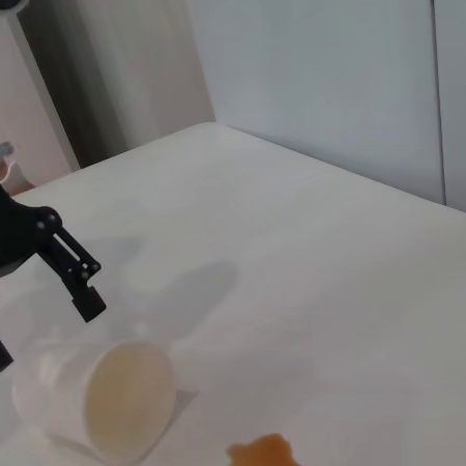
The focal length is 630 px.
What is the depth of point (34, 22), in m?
1.855
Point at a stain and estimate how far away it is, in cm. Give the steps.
Pixel: (268, 450)
Endpoints: (227, 449), (291, 449)
Apparent span = 291 − 227 = 64 px
Real span ≈ 4.0 cm
Depth = focal length × real span / apparent span = 630 × 4.0 / 64 = 39.4 cm
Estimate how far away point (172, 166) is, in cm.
79.8
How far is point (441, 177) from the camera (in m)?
0.594
